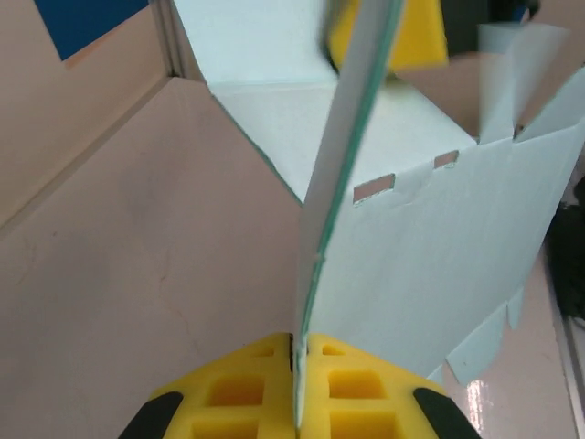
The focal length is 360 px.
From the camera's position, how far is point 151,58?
0.738 metres

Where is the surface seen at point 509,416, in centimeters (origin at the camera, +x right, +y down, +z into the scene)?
(22.0, 20.1, 36.2)

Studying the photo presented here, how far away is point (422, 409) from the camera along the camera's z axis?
0.057 meters

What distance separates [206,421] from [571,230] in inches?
23.03

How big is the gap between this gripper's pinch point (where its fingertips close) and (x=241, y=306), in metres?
0.346

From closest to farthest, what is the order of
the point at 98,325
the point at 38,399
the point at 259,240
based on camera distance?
the point at 38,399
the point at 98,325
the point at 259,240

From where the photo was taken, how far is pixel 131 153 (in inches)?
23.62

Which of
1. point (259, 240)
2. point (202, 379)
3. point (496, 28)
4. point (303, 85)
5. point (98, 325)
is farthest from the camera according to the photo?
point (259, 240)

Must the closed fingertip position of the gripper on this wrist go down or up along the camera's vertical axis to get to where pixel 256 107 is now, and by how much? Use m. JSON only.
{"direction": "up", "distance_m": 0.068}

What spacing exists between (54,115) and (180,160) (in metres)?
0.196

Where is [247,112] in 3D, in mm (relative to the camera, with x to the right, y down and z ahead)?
(-13, -30, 103)

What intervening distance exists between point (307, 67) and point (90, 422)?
0.385m

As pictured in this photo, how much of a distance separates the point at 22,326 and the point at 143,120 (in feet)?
1.315

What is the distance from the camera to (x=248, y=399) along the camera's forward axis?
0.071 metres

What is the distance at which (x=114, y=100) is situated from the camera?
2.172 feet

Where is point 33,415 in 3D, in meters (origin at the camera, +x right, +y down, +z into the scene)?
(-0.251, 0.190, 0.344)

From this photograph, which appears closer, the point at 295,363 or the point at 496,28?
the point at 295,363

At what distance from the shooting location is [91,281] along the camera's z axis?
1.445 feet

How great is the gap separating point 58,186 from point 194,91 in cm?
32.2

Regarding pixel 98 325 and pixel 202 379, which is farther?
pixel 98 325

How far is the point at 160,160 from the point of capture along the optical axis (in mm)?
591

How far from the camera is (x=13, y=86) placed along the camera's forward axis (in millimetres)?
475

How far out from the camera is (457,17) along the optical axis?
5.03 inches

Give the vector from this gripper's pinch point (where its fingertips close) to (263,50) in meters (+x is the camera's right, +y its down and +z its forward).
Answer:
(-0.011, -0.091, 0.026)

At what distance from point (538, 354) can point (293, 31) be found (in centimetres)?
45.2

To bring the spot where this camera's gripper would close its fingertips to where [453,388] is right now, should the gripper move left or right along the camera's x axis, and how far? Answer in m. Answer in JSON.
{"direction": "right", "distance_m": 0.168}

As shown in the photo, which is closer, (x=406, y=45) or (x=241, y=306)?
(x=406, y=45)
